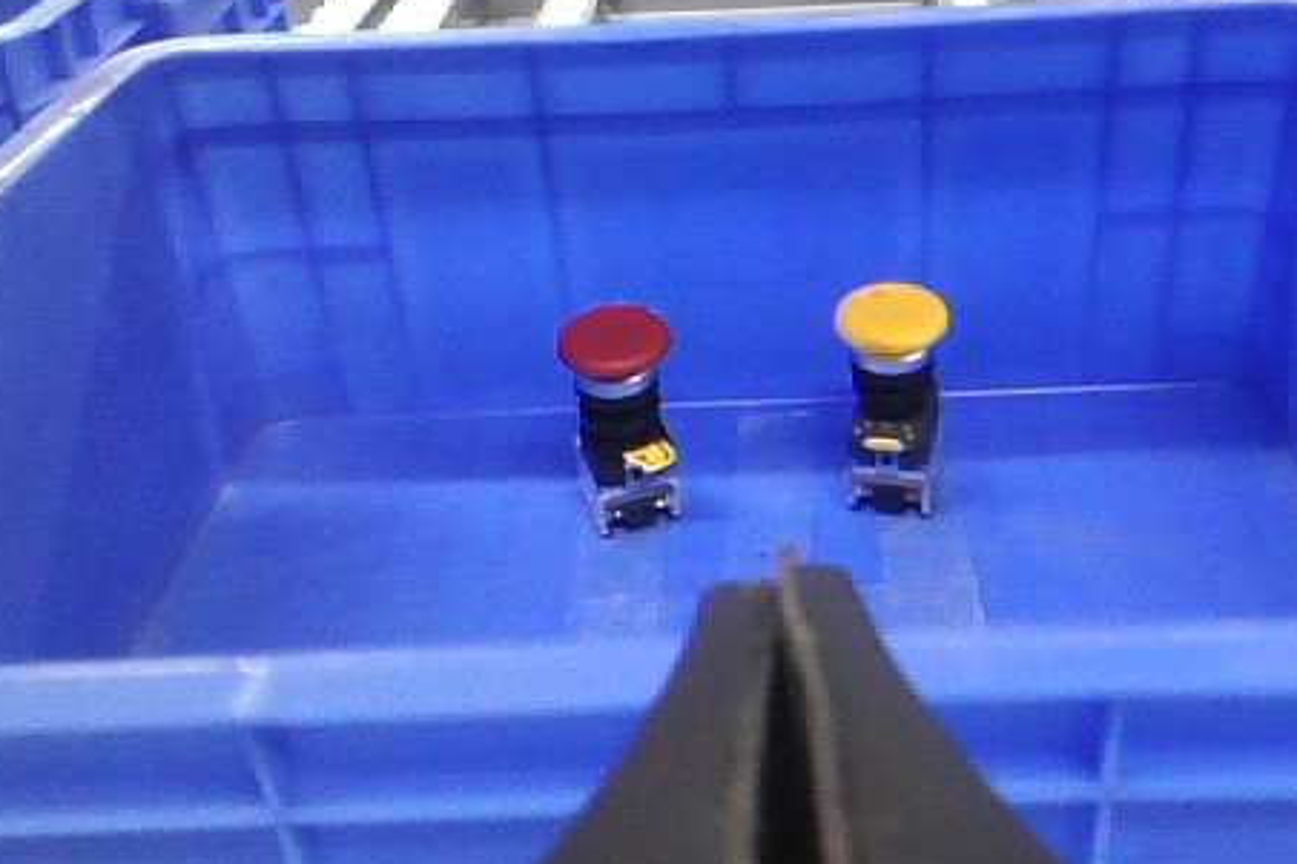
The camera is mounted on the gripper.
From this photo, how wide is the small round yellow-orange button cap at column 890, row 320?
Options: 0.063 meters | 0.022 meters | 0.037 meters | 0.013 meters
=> 0.037 meters
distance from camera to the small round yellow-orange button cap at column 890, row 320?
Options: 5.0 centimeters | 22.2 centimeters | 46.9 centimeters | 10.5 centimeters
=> 46.9 centimeters
